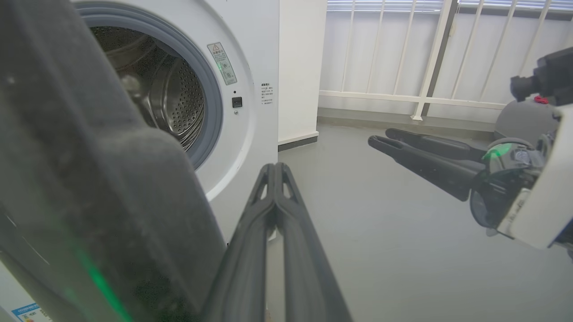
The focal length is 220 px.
Looking at this photo, would you say the spot at pixel x=452, y=132 is nearer to the camera than the spot at pixel x=211, y=41? (yes/no)

No.

does the spot at pixel x=390, y=276 sit closer to the lens than the spot at pixel x=220, y=102 does
(yes/no)

No.

What's the range from the camera to the spot at pixel x=374, y=280? (in inches) No need to be exact.

24 inches.

What's the camera's distance to the spot at pixel x=372, y=129? (in inches) No need to be exact.

64 inches.

How far does the camera sit from the spot at pixel x=384, y=61? (in inches) No need to be exact.

63 inches.

Any idea how far the spot at pixel x=374, y=280 is from the spot at pixel x=384, y=61? (in inches) No need to be exact.

60 inches.

Let me check the distance from the spot at pixel x=220, y=102 to the spot at pixel x=211, y=41. (in inches) No need to be exact.

5 inches.

